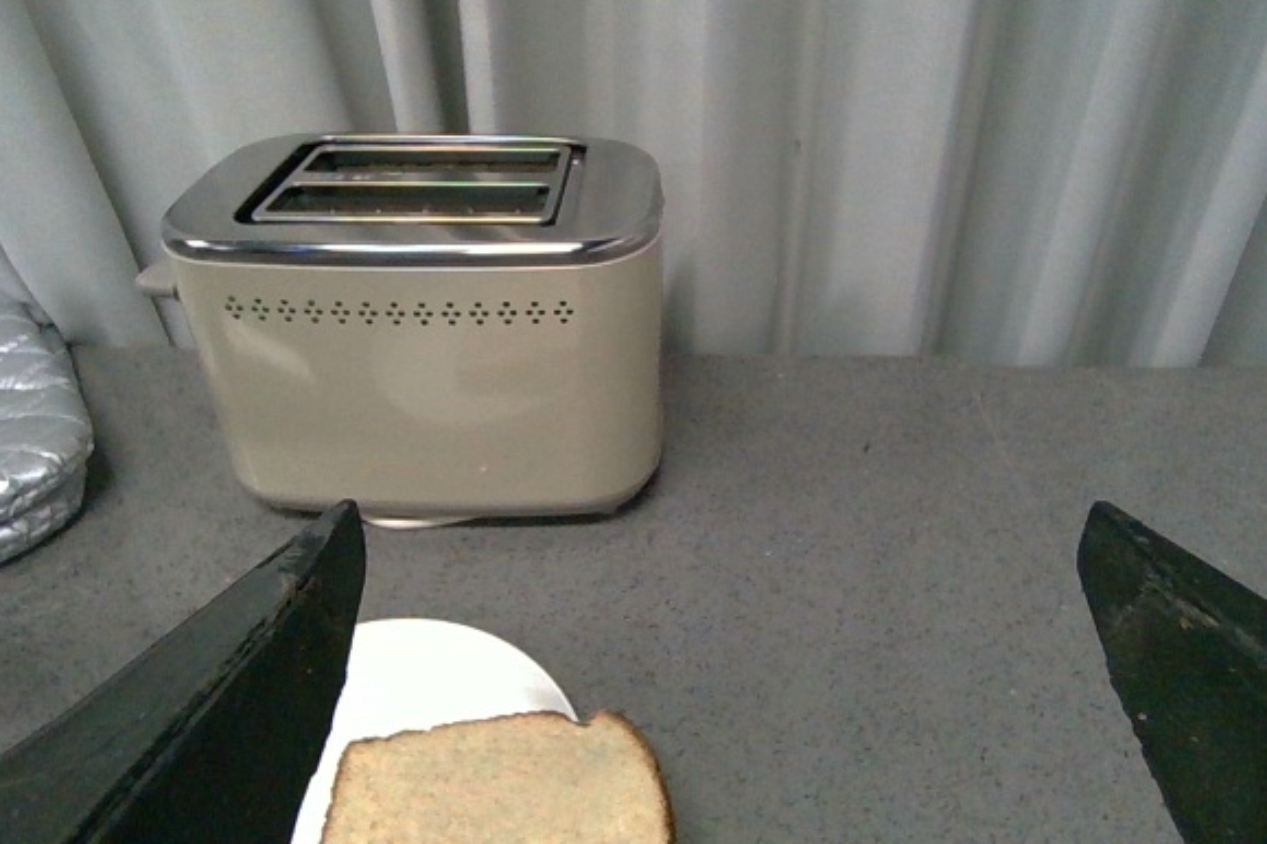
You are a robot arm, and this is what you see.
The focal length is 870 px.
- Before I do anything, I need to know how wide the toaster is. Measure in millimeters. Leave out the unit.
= 235
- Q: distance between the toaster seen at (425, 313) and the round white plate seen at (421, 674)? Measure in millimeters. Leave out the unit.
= 170
